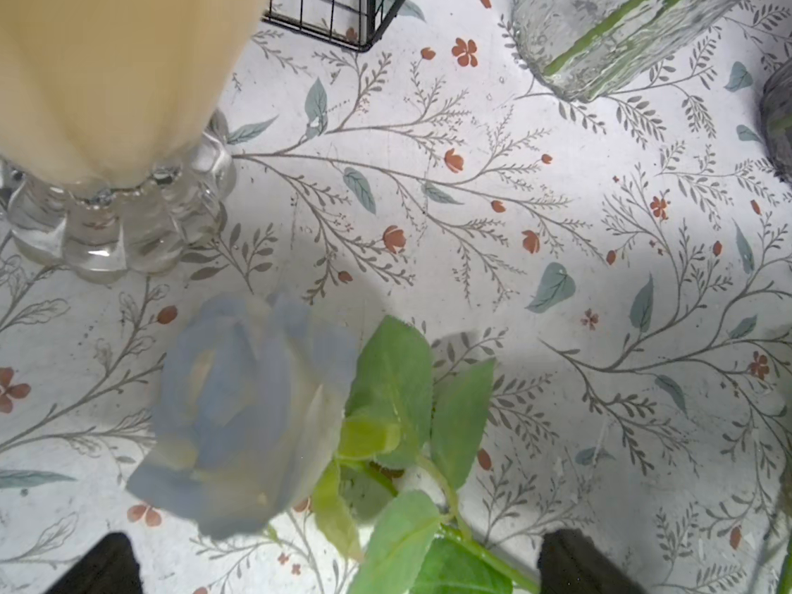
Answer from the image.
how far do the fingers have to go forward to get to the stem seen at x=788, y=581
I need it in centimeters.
~9.2 cm.
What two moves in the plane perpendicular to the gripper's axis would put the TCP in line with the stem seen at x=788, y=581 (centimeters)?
Right by 23.7 cm, down by 15.2 cm.
